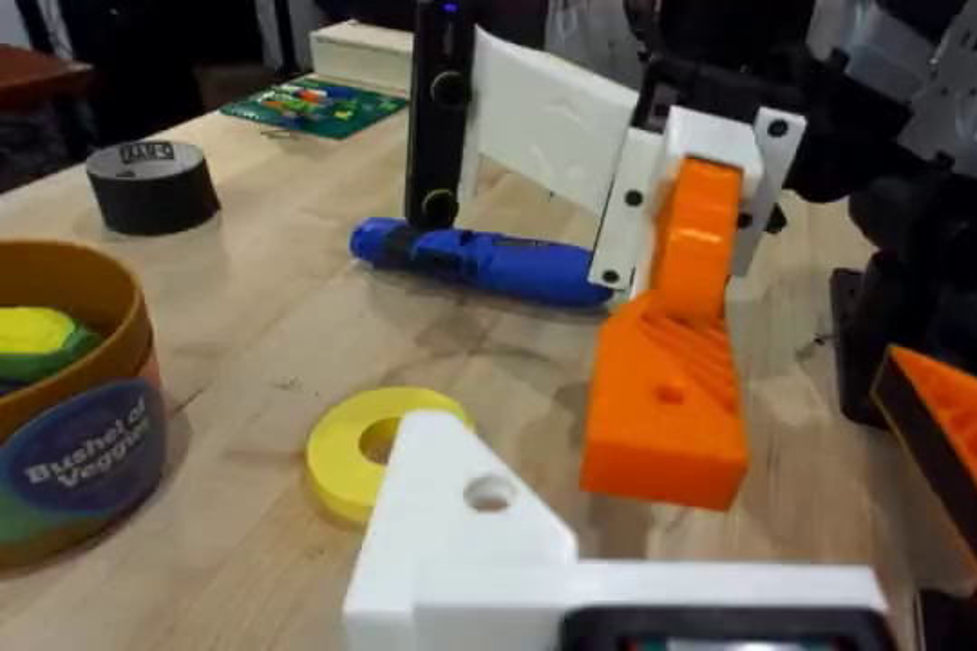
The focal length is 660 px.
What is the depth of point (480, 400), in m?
0.411
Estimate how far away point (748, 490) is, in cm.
37.0
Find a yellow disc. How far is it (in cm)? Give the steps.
Location: (355, 431)
Edges: (315, 495), (431, 391)
Size in pixels = √((431 - 315)² + (495 - 391)²) = 156 px
True size ≈ 8.7 cm
Depth = focal length · true size / size in pixels = 660 · 8.7 / 156 = 36.8 cm
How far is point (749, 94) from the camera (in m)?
0.272
